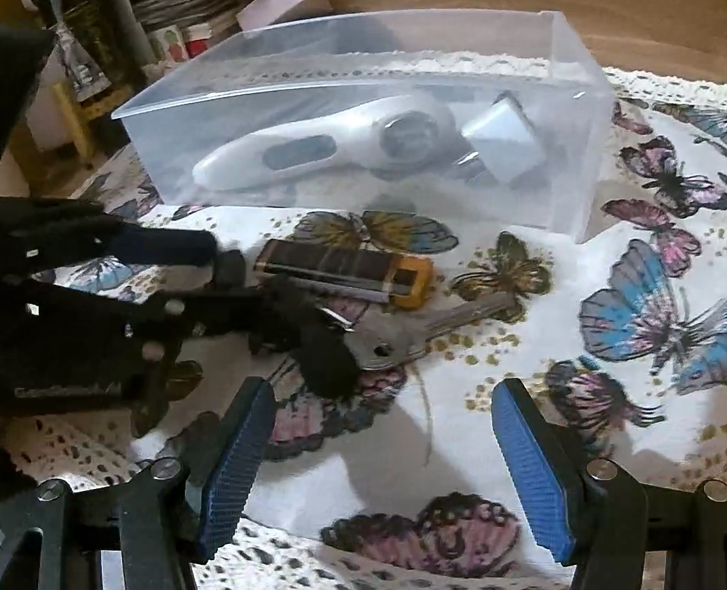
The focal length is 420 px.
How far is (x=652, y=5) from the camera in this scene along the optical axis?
259 millimetres

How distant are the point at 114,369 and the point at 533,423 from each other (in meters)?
0.111

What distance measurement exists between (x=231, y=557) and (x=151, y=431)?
0.205 ft

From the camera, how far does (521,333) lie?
150mm

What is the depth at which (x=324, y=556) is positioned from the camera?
0.106m

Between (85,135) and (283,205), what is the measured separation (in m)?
0.333

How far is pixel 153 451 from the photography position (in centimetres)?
13.9

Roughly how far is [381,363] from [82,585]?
12.1cm

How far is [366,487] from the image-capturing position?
0.397 ft

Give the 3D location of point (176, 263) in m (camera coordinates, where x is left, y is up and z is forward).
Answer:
(0.092, 0.015, 0.192)

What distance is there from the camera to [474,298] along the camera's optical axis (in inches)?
6.49

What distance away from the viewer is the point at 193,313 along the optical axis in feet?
0.476

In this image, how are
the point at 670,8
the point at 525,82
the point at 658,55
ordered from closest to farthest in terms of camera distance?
1. the point at 525,82
2. the point at 670,8
3. the point at 658,55

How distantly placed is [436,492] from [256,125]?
17.2 centimetres

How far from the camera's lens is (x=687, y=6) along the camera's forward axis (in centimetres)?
24.1

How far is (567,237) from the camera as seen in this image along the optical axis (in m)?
0.177

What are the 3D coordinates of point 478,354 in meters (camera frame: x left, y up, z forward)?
(-0.042, -0.022, 0.148)

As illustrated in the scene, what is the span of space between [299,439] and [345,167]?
12.3cm

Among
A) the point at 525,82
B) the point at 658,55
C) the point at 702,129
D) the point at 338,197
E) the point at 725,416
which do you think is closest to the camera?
the point at 725,416

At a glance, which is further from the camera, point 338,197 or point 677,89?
point 677,89

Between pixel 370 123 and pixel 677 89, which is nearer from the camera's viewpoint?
pixel 370 123

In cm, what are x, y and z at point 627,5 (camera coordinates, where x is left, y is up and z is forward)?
(-25.3, 28.0, 27.2)

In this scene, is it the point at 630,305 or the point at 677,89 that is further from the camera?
the point at 677,89
